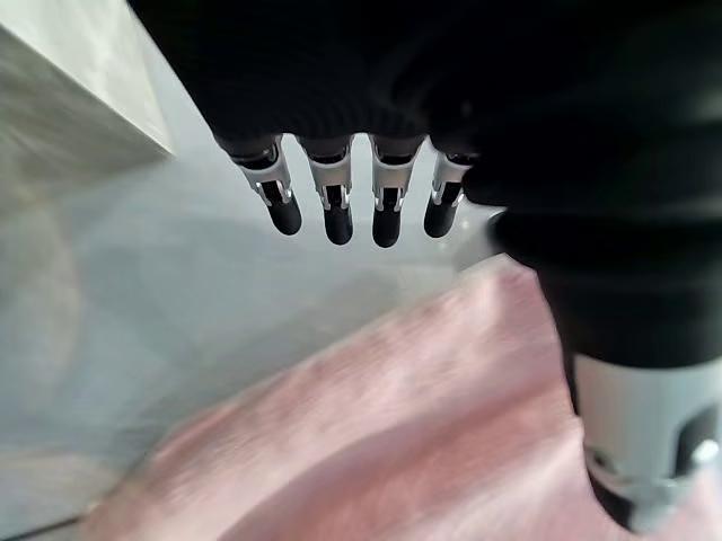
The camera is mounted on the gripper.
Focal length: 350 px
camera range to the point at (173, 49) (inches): 2.4
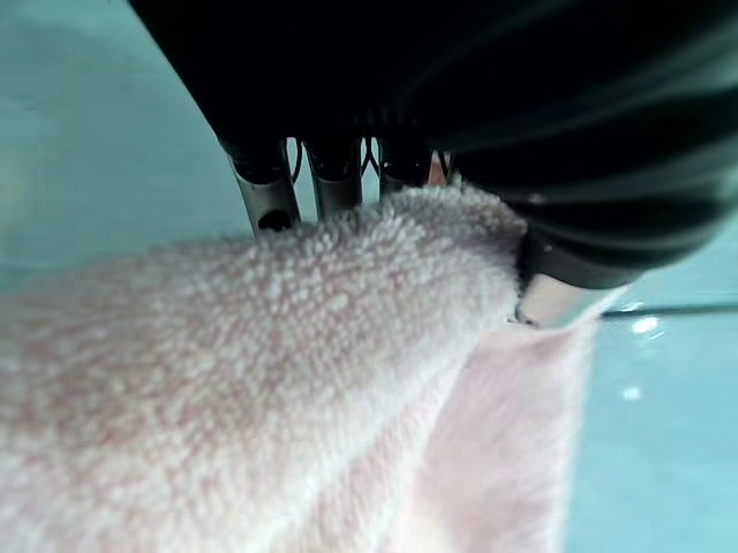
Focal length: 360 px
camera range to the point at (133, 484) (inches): 3.3
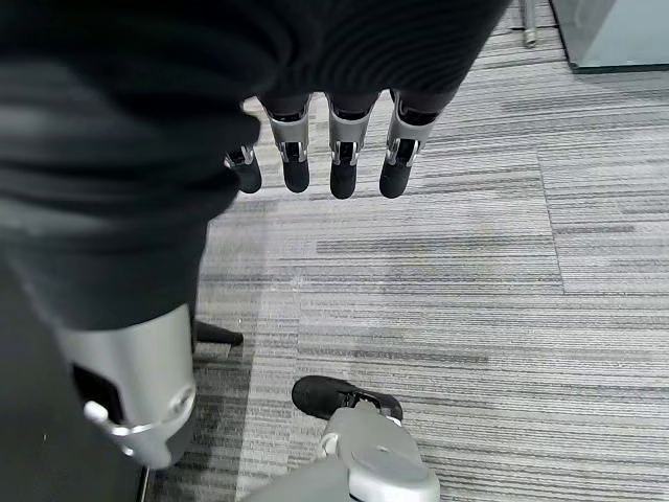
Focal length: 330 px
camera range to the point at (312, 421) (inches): 22.5
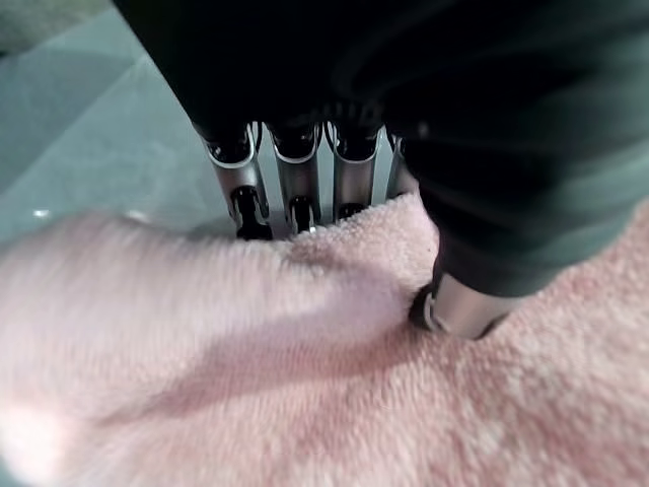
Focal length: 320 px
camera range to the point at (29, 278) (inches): 4.1
